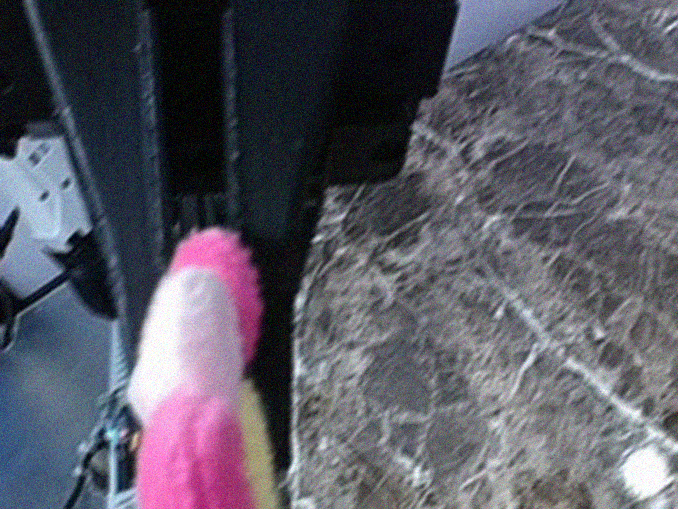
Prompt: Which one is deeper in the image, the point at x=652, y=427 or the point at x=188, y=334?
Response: point at x=652, y=427

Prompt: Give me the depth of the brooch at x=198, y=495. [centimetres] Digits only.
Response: 5.5

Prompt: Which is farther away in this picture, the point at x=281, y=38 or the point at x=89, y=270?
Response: point at x=89, y=270

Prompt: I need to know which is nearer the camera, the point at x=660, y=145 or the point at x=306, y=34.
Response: point at x=306, y=34

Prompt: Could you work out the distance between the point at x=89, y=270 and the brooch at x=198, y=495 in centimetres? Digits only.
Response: 46.5

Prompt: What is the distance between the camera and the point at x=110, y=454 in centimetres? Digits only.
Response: 53.6

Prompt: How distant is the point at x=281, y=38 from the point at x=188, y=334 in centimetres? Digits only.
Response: 5.0

